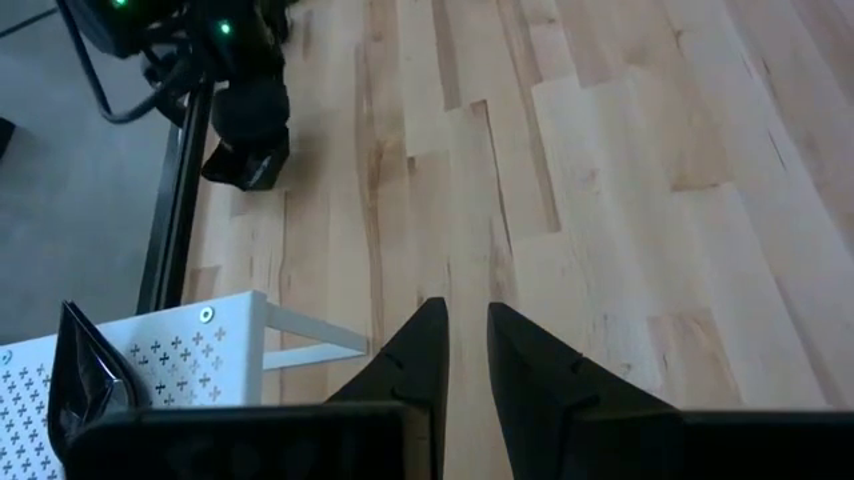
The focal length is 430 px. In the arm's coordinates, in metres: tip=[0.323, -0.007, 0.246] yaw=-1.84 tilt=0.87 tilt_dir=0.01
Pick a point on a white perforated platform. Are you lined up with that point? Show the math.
White perforated platform: pixel (191, 346)
Spot straight below the gripper: (551, 415)
Offset right in the picture ≈ -0.183 m
Offset up in the picture ≈ 0.028 m
Picture right, in the arm's axes = (cos(yaw), sin(yaw)) = (cos(-1.84), sin(-1.84)) = (-0.266, -0.964)
Picture up, in the arm's axes = (-sin(yaw), cos(yaw)) = (0.964, -0.266)
Move = offset right × picture right + offset up × picture up = -0.183 × (-0.266, -0.964) + 0.028 × (0.964, -0.266) = (0.076, 0.169) m
Goal = tip + move = (0.323, -0.007) + (0.076, 0.169) = (0.399, 0.162) m
Distance to move = √(0.076² + 0.169²) = 0.185 m
Lined up (within 0.02 m)? 0.185 ≥ 0.02, so no
